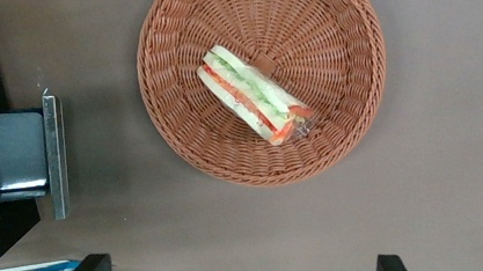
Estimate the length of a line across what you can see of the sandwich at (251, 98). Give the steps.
Real span ≈ 5.4 cm
Opposite edges: (239, 116), (267, 77)
Span in the image = √((267 - 239)² + (116 - 77)²) = 48 px
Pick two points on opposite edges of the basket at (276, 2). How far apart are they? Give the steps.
Real span ≈ 29.1 cm
Opposite edges: (138, 63), (385, 63)
Span in the image = 385 - 138 = 247 px
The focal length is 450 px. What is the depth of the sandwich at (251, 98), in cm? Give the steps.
Depth = focal length · real span / span in the image = 450 · 5.4 / 48 = 50.6 cm
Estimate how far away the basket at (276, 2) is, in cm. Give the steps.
Depth = focal length · real span / span in the image = 450 · 29.1 / 247 = 53.0 cm
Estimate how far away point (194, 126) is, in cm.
58.2
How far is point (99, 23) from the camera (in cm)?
56.9
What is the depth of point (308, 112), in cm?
52.7
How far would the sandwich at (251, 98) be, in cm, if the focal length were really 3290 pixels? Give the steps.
Depth = focal length · real span / span in the image = 3290 · 5.4 / 48 = 370.1 cm
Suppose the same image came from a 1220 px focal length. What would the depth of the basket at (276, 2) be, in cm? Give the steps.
Depth = focal length · real span / span in the image = 1220 · 29.1 / 247 = 143.7 cm
